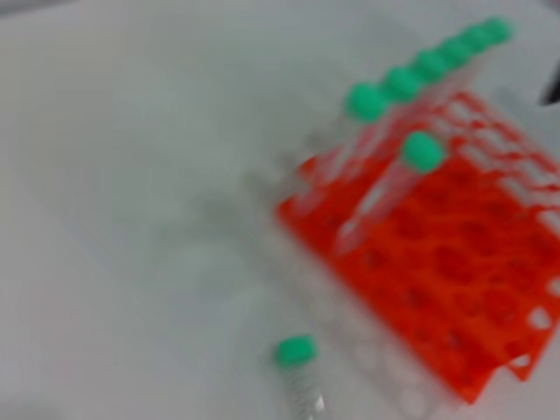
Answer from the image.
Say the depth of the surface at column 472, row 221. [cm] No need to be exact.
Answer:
37 centimeters
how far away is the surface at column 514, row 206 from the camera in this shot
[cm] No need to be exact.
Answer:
40 centimeters
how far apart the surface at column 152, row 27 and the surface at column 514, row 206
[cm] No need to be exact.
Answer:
32 centimeters
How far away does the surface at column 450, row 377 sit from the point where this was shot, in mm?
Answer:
320 millimeters
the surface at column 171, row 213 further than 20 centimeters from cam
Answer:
yep
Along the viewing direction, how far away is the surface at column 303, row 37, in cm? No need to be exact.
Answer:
52 centimeters
